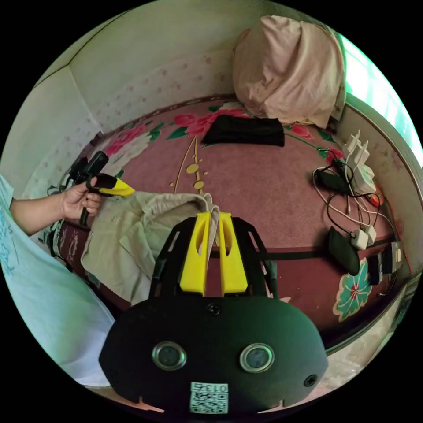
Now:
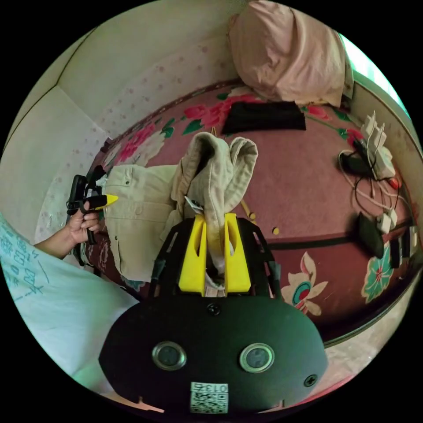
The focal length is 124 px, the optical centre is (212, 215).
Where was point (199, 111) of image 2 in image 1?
[188, 119]
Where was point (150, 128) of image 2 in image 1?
[140, 128]
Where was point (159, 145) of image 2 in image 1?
[143, 146]
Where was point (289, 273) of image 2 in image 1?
hidden
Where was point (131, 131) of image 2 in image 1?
[122, 128]
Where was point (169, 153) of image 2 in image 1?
[150, 156]
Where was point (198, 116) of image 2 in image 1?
[186, 124]
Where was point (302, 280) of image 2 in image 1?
hidden
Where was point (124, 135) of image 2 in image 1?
[115, 131]
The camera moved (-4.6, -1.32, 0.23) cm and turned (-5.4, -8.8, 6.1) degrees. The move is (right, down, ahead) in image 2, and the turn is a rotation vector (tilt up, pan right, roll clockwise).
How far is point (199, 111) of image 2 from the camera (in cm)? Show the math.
Match in image 1: (188, 119)
Lens distortion: too large to triangulate
Depth ≈ 62.4 cm
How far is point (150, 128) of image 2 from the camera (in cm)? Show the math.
Match in image 1: (140, 128)
Lens distortion: too large to triangulate
Depth ≈ 84.7 cm
